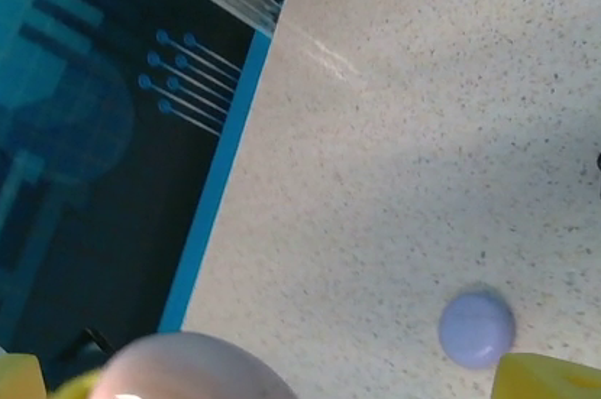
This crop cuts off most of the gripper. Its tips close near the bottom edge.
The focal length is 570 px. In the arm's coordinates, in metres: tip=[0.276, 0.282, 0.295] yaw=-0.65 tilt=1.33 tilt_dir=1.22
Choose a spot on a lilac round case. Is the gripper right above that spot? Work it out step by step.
Lilac round case: pixel (475, 327)
Going straight down, the gripper lands: below the picture
Gap right in the picture ≈ -0.100 m
Gap up in the picture ≈ 0.132 m
Picture right, in the arm's axes = (cos(yaw), sin(yaw)) = (cos(-0.65), sin(-0.65)) = (0.796, -0.605)
Picture up, in the arm's axes = (-sin(yaw), cos(yaw)) = (0.605, 0.796)
Move = gap right · picture right + gap up · picture up = -0.100 · (0.796, -0.605) + 0.132 · (0.605, 0.796) = (0.000, 0.166) m
Goal = tip + move = (0.276, 0.282) + (0.000, 0.166) = (0.276, 0.448) m
Distance to move = √(0.000² + 0.166²) = 0.166 m
Lined up (within 0.02 m)? 0.166 ≥ 0.02, so no
